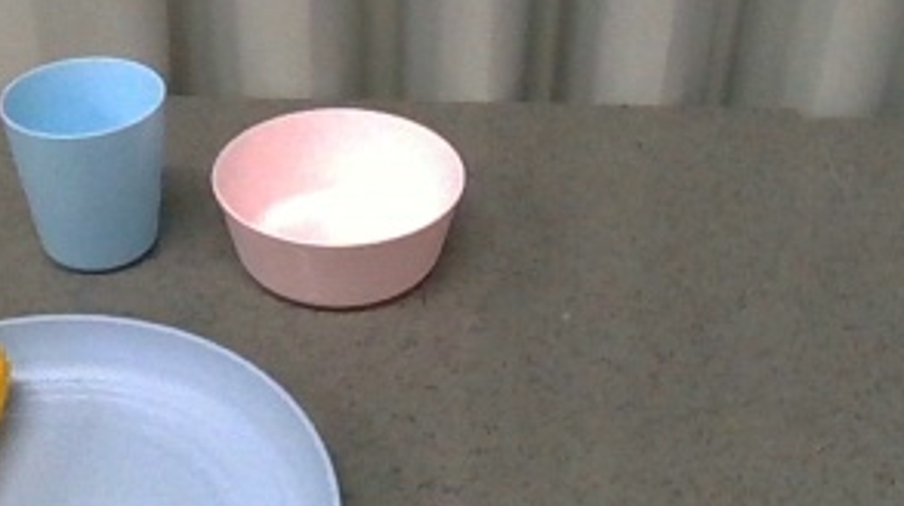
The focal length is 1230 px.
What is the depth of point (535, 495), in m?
0.462
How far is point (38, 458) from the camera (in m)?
0.475
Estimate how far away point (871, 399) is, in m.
0.503
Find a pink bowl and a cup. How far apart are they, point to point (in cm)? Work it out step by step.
Pink bowl: pixel (337, 199), depth: about 63.6 cm
Cup: pixel (91, 106), depth: about 61.1 cm
Gap across the image: about 13.2 cm
Depth gap = 63.6 - 61.1 = 2.5 cm
Total distance = sqrt(gap across the image^2 + depth gap^2) = sqrt(13.2^2 + 2.5^2) = 13.4 cm
